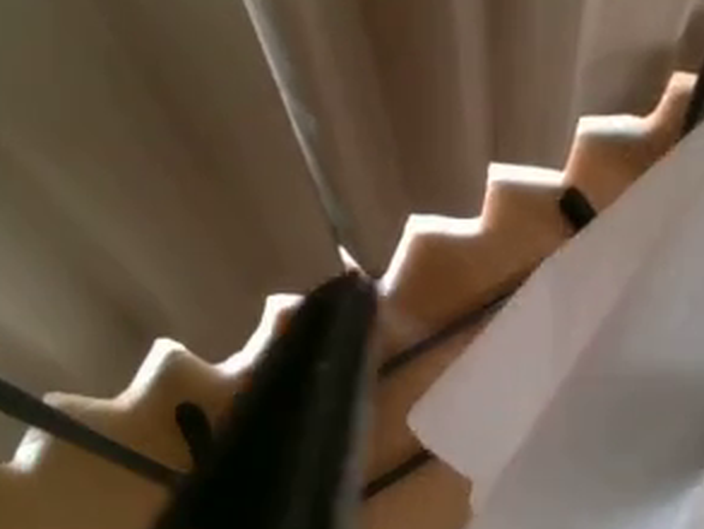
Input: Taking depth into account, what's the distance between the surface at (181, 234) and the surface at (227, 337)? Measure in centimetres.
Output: 30 centimeters.
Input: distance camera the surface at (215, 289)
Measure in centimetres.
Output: 123 centimeters.
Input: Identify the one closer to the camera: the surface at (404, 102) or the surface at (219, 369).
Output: The surface at (404, 102).
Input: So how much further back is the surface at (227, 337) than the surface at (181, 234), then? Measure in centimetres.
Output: 26 centimeters.
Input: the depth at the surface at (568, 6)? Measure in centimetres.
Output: 104 centimeters.
